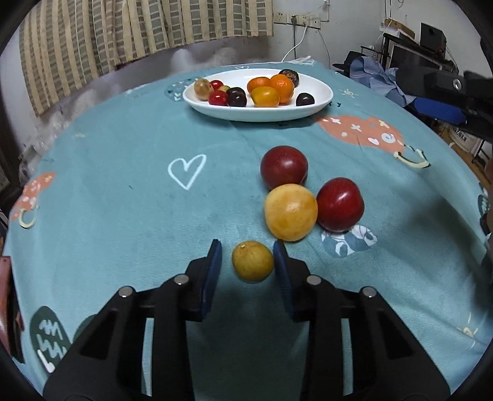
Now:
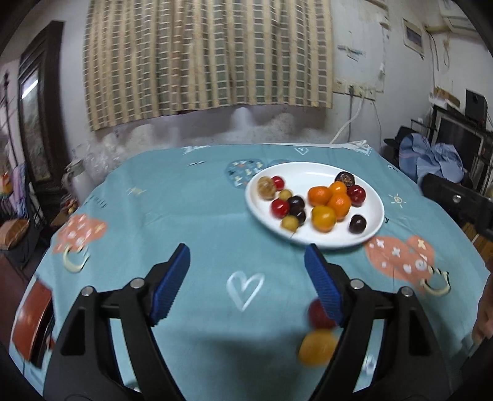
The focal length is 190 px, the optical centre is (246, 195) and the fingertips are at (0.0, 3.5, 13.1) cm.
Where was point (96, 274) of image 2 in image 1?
[44, 218]
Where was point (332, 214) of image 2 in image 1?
[274, 91]
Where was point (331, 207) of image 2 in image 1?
[272, 87]
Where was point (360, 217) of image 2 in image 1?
[307, 94]
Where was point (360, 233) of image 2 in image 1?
[309, 105]
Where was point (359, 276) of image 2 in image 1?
[318, 142]
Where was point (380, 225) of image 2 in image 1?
[329, 100]
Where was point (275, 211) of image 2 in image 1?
[213, 100]
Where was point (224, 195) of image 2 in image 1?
[163, 108]
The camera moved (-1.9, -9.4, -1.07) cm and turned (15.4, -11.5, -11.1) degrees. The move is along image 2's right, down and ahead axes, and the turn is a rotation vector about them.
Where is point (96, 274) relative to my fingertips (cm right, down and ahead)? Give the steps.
In image 1: (44, 218)
Lens distortion: too large to triangulate
Depth: about 19.9 cm
Right of the camera: about -22.5 cm
Down from the camera: about 11.7 cm
From the fingertips = (right, down, depth) - fingertips = (-22.5, 11.7, 19.9) - (0.0, 3.5, 13.1) = (-22.5, 8.2, 6.8) cm
Between the fingers? no
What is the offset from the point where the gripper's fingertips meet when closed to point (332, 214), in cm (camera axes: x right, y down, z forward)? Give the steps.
In image 1: (274, 91)
Lens distortion: too large to triangulate
Depth: about 26.3 cm
Right of the camera: about 12.9 cm
Down from the camera: about 2.8 cm
From the fingertips = (right, down, depth) - fingertips = (12.9, 2.8, 26.3) - (0.0, 3.5, 13.1) = (12.9, -0.7, 13.2) cm
Between the fingers? no
